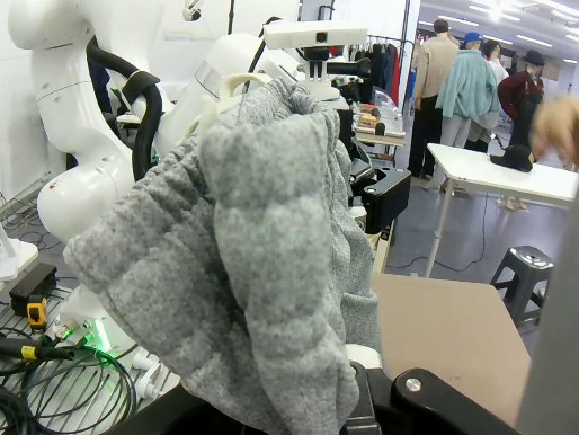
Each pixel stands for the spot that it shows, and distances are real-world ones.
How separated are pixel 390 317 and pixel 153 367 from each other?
476mm

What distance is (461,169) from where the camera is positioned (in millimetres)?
1791

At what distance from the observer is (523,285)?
1986 millimetres

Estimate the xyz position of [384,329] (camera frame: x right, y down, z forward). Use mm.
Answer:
(175, 209, 725)

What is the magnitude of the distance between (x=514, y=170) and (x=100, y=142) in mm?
1939

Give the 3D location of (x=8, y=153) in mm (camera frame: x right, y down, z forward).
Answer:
(-2144, -468, 2560)

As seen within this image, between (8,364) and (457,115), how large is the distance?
391.7 cm

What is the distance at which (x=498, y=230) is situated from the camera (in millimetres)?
3347

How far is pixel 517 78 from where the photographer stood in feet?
11.005

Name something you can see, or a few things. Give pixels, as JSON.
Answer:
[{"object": "waistband", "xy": [258, 267]}]

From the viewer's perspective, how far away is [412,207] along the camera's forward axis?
3.651 meters

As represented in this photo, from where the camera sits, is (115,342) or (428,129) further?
(428,129)

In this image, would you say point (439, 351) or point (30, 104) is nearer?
point (439, 351)

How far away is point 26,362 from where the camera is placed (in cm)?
66.5

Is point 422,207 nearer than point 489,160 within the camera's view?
No

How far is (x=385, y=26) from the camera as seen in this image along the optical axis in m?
4.257

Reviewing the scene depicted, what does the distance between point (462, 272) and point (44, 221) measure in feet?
8.699

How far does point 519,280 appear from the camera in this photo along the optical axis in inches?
79.19
